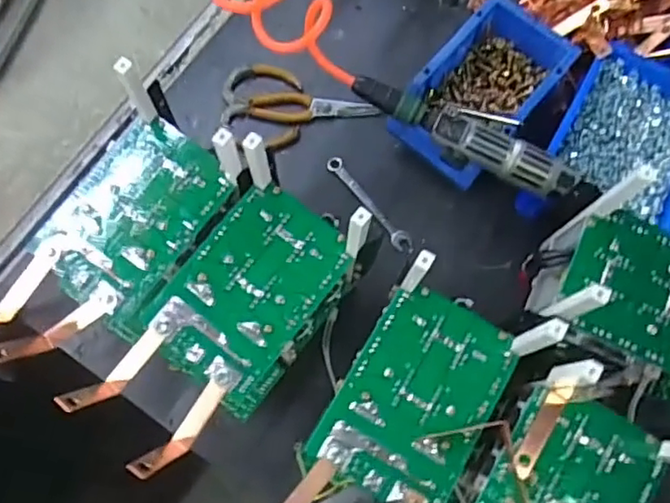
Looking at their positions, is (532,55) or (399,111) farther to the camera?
(532,55)

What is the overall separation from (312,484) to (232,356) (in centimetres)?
11.8

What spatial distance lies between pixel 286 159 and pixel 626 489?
44.6 cm

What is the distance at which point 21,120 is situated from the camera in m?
0.702

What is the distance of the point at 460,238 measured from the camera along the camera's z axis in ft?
2.171

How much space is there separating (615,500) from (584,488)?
2.4 centimetres

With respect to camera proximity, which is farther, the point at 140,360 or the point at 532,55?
the point at 532,55

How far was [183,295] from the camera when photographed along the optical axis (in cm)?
50.9

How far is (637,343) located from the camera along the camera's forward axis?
50.4 centimetres

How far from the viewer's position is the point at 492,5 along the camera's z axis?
657mm

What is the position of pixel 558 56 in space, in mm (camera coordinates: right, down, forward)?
(235, -205, 659)

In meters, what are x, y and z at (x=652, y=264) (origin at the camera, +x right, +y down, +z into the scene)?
(0.265, 0.011, 0.526)

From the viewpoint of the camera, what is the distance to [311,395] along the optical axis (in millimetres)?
614

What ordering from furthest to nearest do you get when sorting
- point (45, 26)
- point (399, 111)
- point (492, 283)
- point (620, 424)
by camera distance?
point (45, 26), point (492, 283), point (399, 111), point (620, 424)

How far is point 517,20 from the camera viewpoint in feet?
2.182

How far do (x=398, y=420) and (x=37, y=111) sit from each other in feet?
1.783

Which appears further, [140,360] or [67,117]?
[67,117]

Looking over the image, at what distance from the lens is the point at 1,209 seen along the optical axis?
26.36 inches

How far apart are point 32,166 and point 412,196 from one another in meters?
0.425

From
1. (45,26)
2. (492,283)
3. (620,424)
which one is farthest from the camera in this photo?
(45,26)

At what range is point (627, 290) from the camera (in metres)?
0.517

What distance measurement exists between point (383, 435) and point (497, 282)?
237mm

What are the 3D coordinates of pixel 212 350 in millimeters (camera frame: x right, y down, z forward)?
(-101, 82, 502)
